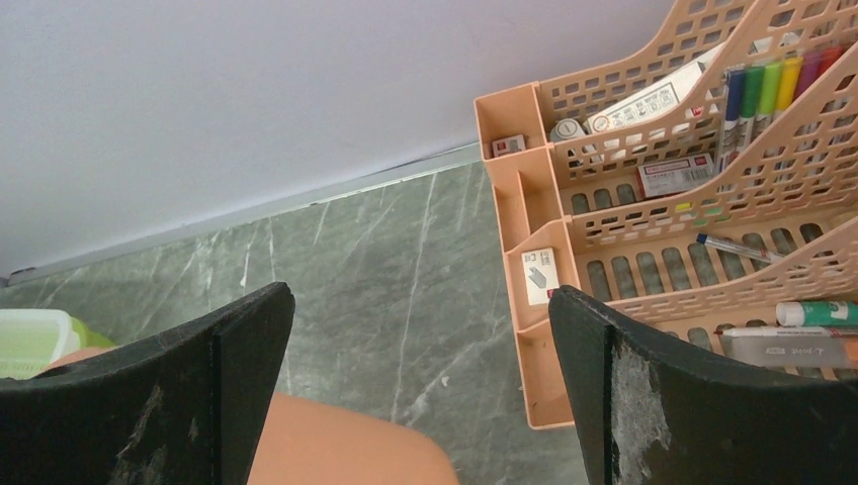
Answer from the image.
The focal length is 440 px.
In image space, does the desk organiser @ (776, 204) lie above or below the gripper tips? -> above
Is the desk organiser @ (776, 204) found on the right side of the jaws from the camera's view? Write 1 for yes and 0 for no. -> 1
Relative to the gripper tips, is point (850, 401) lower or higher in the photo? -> lower
